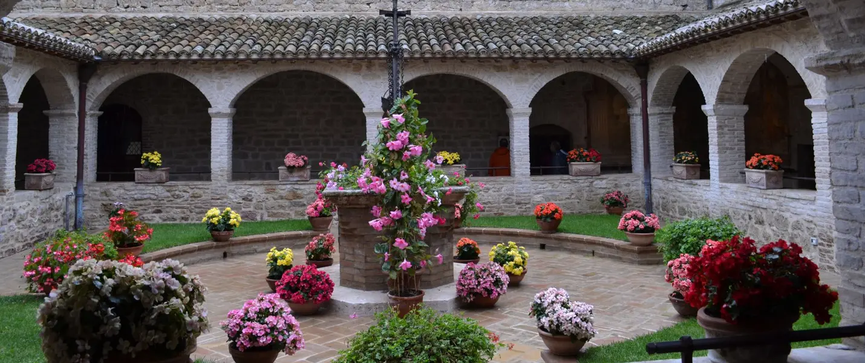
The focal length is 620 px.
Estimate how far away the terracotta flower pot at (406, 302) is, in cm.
621.5
